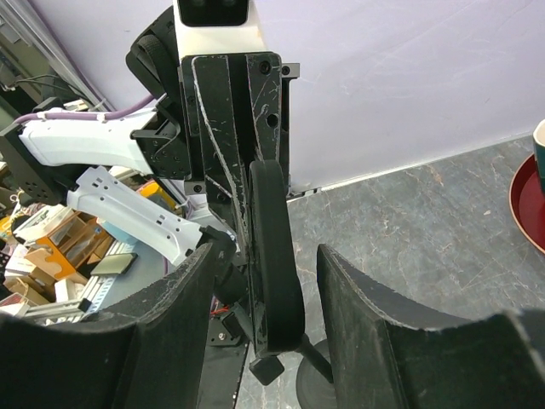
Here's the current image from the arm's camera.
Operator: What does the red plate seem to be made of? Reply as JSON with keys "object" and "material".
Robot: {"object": "red plate", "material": "ceramic or plastic"}
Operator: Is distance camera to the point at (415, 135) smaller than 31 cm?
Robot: No.
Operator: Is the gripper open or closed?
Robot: The gripper is open, with a gap between its two black fingers.
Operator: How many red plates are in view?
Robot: There is one red plate, partly in view at the right edge.
